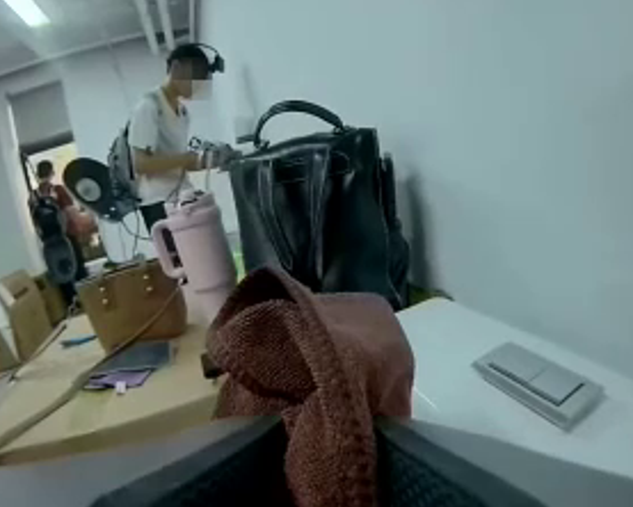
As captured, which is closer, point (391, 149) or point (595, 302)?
point (595, 302)

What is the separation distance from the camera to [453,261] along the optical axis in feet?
1.652

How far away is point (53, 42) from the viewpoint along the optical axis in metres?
2.784

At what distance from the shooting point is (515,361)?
223 millimetres

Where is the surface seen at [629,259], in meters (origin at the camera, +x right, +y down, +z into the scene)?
(0.280, 0.008, 0.245)

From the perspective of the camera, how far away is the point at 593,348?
299mm

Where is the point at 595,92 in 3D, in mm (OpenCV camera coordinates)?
(243, -139, 233)

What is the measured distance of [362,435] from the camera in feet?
0.281

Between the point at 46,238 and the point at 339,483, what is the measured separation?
12.796 feet

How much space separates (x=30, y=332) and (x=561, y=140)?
326.4 centimetres

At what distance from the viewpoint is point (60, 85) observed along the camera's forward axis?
3.136 meters

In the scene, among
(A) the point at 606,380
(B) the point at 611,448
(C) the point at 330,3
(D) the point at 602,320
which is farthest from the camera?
(C) the point at 330,3

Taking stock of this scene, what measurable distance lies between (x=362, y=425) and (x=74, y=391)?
1.988ft

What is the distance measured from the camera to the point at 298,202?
0.482m

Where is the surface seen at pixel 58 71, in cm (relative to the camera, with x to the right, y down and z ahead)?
(-292.4, -201.0, 308.2)

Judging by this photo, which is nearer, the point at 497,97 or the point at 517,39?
the point at 517,39

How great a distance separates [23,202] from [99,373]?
3843mm

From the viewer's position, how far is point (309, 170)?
18.78 inches

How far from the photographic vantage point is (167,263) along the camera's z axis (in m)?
0.594

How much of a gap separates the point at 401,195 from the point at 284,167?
0.223m

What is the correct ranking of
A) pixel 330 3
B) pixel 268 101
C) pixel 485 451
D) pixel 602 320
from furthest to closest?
pixel 268 101
pixel 330 3
pixel 602 320
pixel 485 451

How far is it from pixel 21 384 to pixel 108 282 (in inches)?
10.79

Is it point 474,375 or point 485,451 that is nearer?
point 485,451
